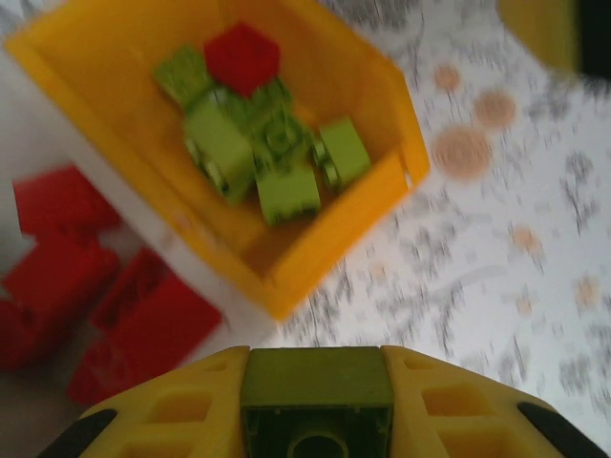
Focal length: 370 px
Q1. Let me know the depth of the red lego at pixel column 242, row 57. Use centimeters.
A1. Approximately 21.4 cm

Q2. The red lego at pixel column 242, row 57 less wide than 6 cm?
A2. Yep

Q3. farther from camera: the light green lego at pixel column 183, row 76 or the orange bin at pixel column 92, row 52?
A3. The light green lego

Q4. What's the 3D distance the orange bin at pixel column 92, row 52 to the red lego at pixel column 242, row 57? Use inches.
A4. Approximately 3.1 in

